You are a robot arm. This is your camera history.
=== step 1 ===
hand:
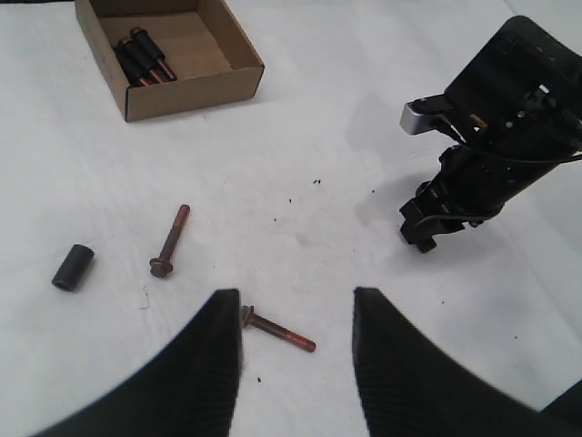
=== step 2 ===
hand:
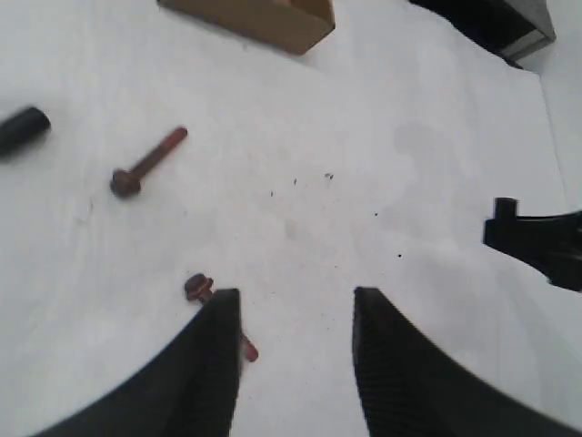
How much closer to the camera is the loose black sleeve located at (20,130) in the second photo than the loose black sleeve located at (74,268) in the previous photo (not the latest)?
103 millimeters.

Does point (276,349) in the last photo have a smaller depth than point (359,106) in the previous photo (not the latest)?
Yep.

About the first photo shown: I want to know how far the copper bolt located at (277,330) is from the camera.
391 millimeters.

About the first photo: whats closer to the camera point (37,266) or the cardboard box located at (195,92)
Point (37,266).

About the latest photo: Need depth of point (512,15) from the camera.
770 millimeters.

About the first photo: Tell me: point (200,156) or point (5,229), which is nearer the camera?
Point (5,229).

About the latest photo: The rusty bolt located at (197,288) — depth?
293 millimeters.

